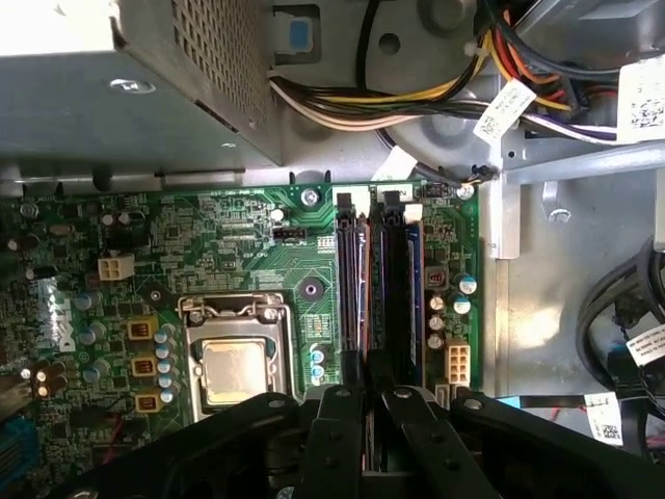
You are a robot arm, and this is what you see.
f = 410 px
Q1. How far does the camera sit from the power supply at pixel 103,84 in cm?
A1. 6.1

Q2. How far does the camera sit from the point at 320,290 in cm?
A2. 19.6

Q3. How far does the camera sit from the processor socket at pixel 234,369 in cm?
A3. 19.6

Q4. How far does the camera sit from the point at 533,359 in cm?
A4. 21.8

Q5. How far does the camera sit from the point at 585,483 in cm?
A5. 8.1

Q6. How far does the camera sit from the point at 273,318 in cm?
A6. 19.5

